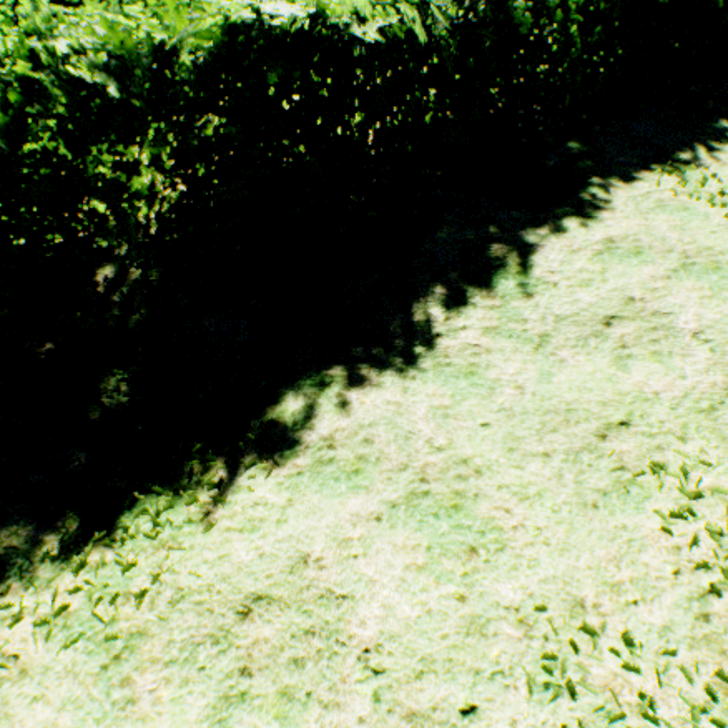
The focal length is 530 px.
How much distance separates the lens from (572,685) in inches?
109

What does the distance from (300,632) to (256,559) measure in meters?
0.51

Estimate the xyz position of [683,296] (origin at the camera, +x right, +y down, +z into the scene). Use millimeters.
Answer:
(3026, -662, 5287)

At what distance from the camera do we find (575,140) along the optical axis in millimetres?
8446

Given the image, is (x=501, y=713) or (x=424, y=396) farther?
(x=424, y=396)

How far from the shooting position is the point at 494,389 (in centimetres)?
451

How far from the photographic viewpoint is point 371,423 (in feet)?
13.4

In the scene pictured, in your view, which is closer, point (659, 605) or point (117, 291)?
point (659, 605)

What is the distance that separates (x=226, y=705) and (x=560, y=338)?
392 cm

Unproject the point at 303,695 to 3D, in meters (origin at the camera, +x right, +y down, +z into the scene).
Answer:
(-0.32, 1.65, 2.74)

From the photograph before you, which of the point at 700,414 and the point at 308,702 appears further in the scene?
the point at 700,414

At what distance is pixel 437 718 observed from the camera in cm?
266

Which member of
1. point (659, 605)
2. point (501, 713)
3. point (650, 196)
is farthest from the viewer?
point (650, 196)

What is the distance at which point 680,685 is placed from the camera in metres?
2.89

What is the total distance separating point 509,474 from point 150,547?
2454 millimetres

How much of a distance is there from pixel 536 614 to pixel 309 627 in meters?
1.24

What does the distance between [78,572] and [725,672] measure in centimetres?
360

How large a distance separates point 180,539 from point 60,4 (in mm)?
12221

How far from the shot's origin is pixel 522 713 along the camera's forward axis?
8.82 feet

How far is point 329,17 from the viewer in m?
4.76

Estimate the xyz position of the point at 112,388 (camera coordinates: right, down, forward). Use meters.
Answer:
(-2.14, 0.20, 4.37)

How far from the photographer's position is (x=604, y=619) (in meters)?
3.06

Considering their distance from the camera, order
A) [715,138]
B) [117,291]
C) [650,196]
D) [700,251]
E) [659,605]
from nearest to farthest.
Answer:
[659,605]
[117,291]
[700,251]
[650,196]
[715,138]
